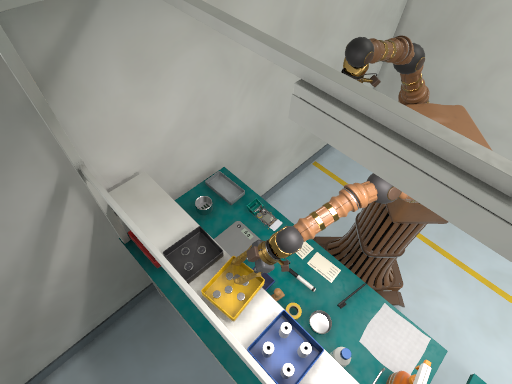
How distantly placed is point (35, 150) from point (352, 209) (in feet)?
3.08

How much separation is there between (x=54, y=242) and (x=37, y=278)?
186mm

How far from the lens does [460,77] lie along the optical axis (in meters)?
2.21

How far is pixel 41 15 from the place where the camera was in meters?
0.74

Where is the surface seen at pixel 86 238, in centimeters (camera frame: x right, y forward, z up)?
(-71.2, 129.0, -19.5)

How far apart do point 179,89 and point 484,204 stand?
1059mm

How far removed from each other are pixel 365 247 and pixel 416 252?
2.994 ft

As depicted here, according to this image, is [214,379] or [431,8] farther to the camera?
[431,8]

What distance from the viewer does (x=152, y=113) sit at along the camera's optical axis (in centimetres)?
115.1

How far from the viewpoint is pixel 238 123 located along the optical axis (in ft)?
5.21

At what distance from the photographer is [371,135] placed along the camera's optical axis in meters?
0.46

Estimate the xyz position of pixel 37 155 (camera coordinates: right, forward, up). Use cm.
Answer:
(-66.4, 93.3, 11.1)

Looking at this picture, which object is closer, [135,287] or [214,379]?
[214,379]

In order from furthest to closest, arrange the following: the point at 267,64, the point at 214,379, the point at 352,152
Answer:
1. the point at 214,379
2. the point at 267,64
3. the point at 352,152

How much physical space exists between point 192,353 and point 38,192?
126.0cm

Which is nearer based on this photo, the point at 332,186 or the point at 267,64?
the point at 267,64

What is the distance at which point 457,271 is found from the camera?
2150mm

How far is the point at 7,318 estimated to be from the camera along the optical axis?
1237 mm

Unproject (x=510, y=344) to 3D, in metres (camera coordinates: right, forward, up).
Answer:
(1.554, 1.875, -0.931)

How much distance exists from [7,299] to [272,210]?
113.0 centimetres

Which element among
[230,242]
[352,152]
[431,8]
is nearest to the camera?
[352,152]

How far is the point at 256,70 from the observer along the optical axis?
1438 mm

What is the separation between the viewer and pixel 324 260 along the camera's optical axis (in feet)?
4.43
